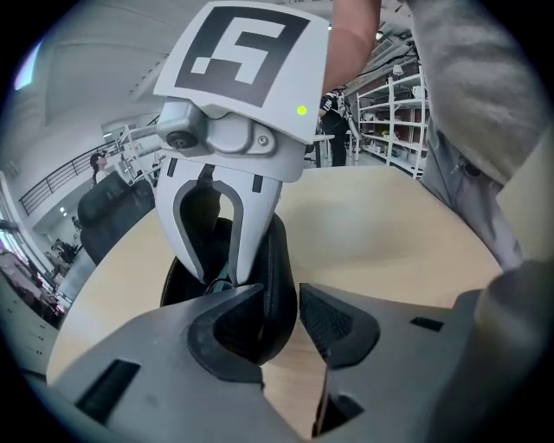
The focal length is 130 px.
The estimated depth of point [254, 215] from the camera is 4.4 in.
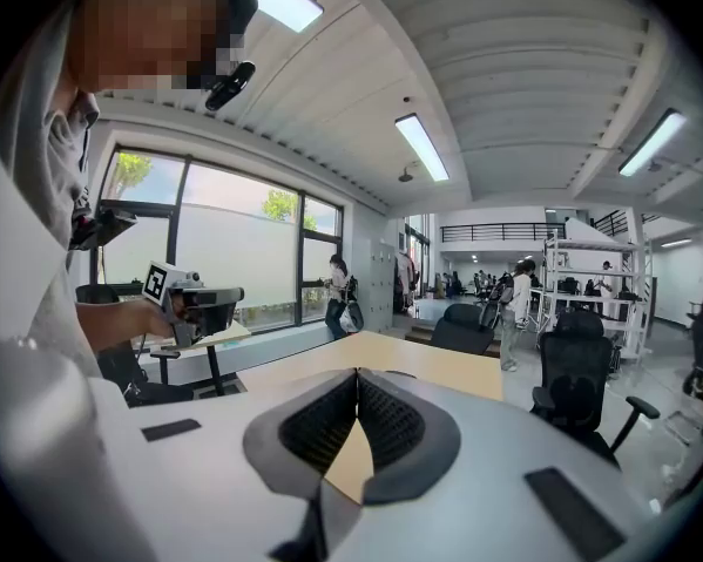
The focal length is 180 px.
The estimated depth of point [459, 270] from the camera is 220.0 in.
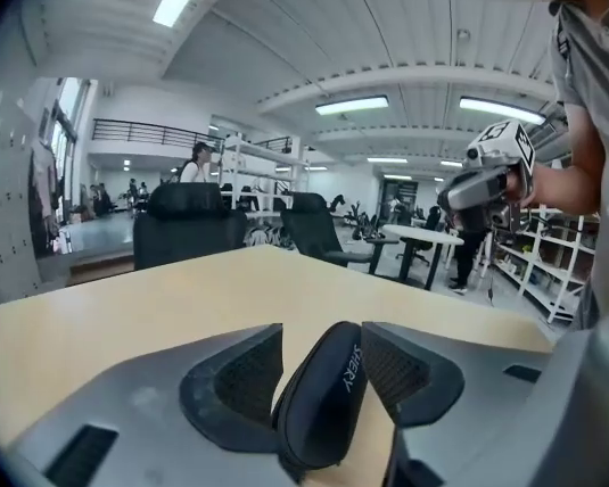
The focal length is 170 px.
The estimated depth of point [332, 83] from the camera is 76.0 in.
